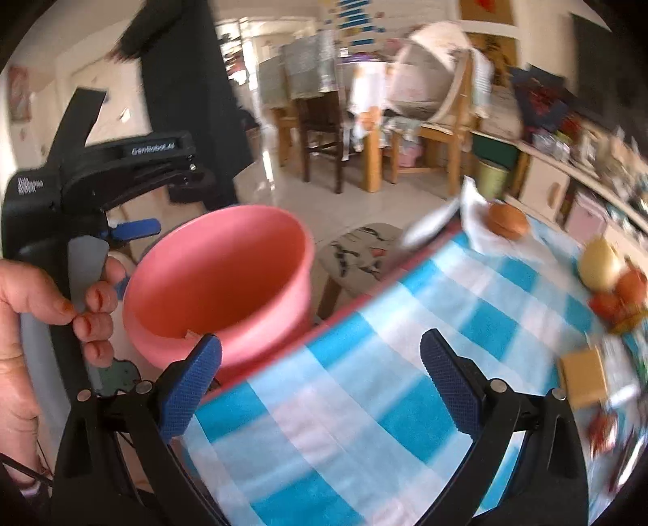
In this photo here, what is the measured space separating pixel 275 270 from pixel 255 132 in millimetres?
3315

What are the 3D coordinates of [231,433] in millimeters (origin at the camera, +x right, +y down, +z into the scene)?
(-66, 126, 145)

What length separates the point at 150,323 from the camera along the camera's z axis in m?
0.22

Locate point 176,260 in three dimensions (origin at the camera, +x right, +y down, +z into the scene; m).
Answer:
(-0.187, -0.006, 0.284)

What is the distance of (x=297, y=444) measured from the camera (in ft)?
0.46

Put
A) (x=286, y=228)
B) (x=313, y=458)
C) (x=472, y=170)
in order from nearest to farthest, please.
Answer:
1. (x=313, y=458)
2. (x=286, y=228)
3. (x=472, y=170)

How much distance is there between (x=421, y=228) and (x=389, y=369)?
0.663ft

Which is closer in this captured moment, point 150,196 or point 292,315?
point 292,315

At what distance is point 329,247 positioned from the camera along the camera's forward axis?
0.61 m

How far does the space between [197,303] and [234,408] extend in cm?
19.5

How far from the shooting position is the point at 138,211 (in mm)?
1723

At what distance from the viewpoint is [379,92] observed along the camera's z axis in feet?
3.24

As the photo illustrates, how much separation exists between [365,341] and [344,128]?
47.90 inches

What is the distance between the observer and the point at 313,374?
0.595 ft

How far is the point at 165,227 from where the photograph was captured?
1424 millimetres

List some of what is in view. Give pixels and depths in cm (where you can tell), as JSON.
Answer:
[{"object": "blue-and-white checked cloth", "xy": [365, 384], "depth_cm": 17.2}, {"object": "tan box", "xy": [583, 378]}, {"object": "patterned stool", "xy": [361, 255], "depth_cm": 57.3}, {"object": "pale round vegetable", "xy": [600, 263]}]

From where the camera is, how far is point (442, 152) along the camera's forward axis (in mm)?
1523

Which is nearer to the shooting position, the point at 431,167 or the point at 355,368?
the point at 355,368
